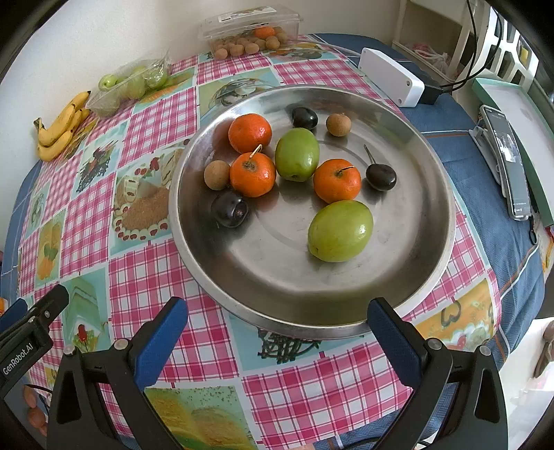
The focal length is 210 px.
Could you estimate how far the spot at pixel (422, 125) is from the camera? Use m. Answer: ~0.20 m
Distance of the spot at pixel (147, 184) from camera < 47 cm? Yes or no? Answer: Yes
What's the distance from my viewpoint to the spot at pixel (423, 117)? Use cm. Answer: ~20 cm
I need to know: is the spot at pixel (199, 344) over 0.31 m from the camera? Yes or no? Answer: No
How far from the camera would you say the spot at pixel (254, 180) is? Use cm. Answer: ~15 cm
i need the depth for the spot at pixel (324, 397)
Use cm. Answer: ~12 cm
